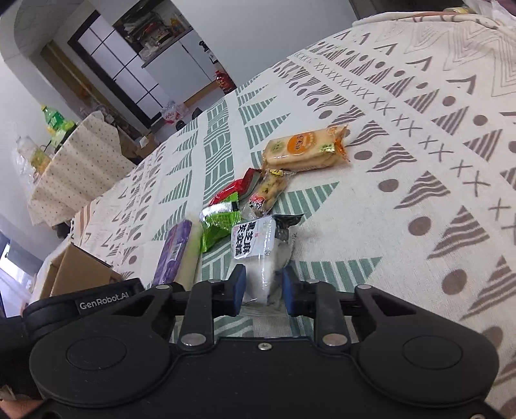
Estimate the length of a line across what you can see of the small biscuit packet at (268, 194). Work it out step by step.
Actual size: about 2.4 cm
Edge pixels: (256, 187), (276, 200)
Size in the image = sqrt((276 - 256)^2 + (200 - 187)^2) = 24 px
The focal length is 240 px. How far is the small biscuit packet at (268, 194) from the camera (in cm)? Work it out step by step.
Depth = focal length * actual size / size in the image = 240 * 2.4 / 24 = 24.0 cm
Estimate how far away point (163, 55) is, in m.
1.990
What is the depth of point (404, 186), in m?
0.162
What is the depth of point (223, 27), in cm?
107.1
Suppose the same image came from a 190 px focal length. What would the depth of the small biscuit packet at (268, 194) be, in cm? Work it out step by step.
Depth = focal length * actual size / size in the image = 190 * 2.4 / 24 = 19.0 cm
